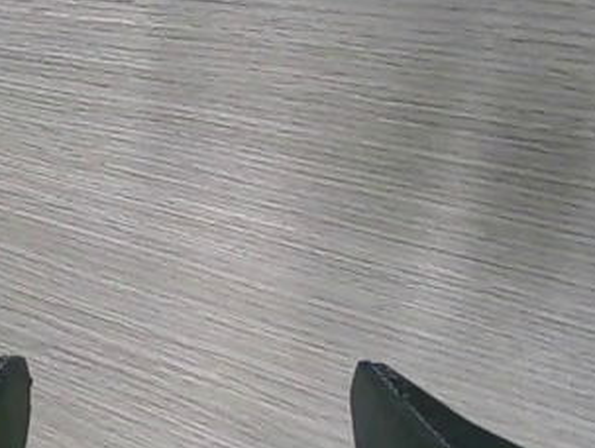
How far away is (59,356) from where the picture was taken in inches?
11.46

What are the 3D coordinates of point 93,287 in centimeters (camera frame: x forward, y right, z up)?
(27.7, -7.5, -2.4)

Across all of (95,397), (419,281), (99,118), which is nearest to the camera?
(419,281)

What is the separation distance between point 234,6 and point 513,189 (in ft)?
0.314

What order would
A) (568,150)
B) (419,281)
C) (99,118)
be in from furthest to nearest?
(99,118) → (419,281) → (568,150)

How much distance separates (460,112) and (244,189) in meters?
0.069

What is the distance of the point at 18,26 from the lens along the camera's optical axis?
26.8cm

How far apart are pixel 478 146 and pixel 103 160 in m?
0.126

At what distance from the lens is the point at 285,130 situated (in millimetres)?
233

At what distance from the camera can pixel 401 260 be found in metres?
0.226

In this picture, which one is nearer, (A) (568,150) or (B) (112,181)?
(A) (568,150)

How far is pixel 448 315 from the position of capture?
0.223 m

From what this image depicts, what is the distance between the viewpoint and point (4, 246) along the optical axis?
0.292m

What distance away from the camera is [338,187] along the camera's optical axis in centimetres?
23.0

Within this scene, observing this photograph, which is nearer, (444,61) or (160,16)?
(444,61)

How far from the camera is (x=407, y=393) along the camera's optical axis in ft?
0.401

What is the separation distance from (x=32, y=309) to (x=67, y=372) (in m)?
0.029

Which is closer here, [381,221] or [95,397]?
[381,221]

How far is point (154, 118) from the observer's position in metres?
0.251

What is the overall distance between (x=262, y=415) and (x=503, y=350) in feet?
0.274

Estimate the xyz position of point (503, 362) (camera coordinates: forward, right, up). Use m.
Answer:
(0.219, 0.057, -0.039)

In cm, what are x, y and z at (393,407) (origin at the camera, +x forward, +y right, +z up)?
(11.9, 1.5, -2.8)

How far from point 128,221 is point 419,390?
0.530 ft
